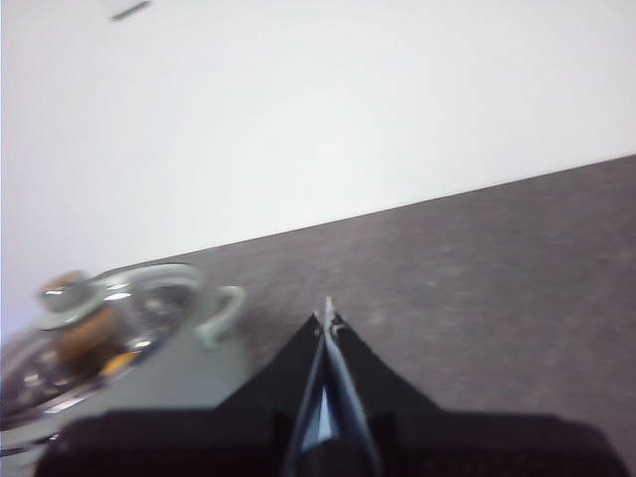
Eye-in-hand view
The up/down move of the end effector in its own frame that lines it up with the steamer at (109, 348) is 213 millimeters down.
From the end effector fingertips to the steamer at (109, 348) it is 428 millimeters.
